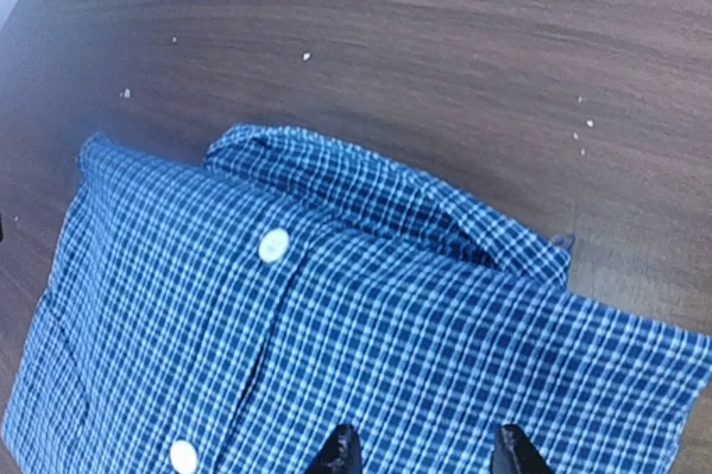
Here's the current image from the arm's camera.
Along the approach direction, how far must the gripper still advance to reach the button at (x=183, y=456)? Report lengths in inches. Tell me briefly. About 1.1 inches, forward only.
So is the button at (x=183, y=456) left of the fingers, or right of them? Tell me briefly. Left, I think.
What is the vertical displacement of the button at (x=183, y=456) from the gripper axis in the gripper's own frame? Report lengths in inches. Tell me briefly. Looks like 2.2 inches down.
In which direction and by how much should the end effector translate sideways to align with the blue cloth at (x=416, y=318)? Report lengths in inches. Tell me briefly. Roughly 0.1 inches left for the blue cloth.
